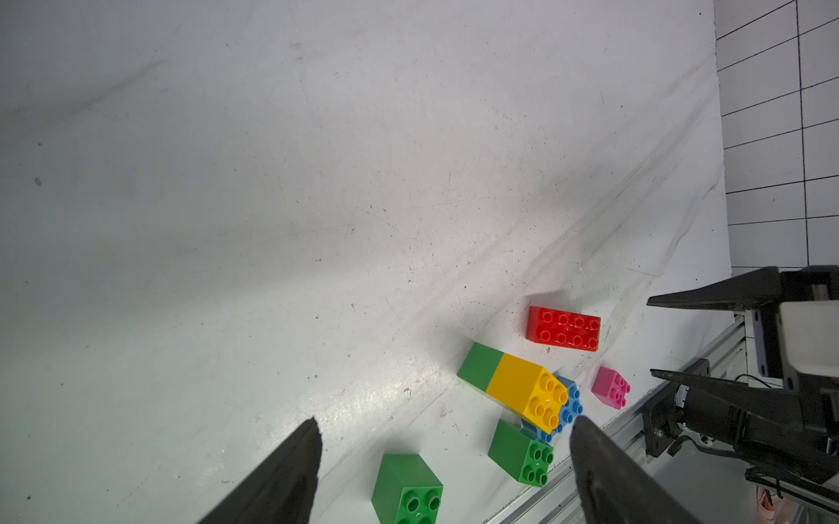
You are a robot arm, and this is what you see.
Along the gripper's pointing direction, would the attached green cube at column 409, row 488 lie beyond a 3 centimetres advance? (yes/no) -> yes
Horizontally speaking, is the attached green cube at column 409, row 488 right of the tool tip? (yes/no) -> no
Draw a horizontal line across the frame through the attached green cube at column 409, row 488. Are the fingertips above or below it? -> above
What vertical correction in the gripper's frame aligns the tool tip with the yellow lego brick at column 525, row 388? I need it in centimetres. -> down by 6.6
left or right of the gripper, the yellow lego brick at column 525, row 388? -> right
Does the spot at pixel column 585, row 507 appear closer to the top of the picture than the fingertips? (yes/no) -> no
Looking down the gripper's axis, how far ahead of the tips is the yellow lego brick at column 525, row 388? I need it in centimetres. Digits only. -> 7.5
